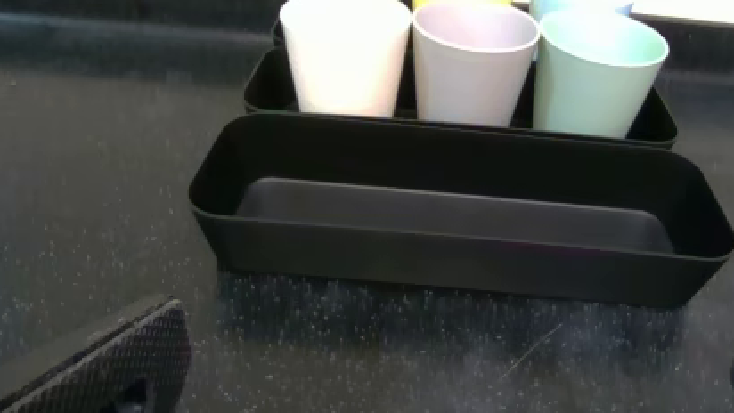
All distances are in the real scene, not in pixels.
1. What distance separates the spot at pixel (350,178) from the spot at pixel (433,259)? Roughly is fine.
10 cm
2. So how far away from us is the spot at pixel (433,259) in this picture? Roughly is fine.
30 cm
3. Find which of the spot at pixel (332,184) and the spot at pixel (212,88) lies farther from the camera.
The spot at pixel (212,88)
4. What's the range from the camera to the spot at pixel (166,86)? Roughly is fine.
48 cm
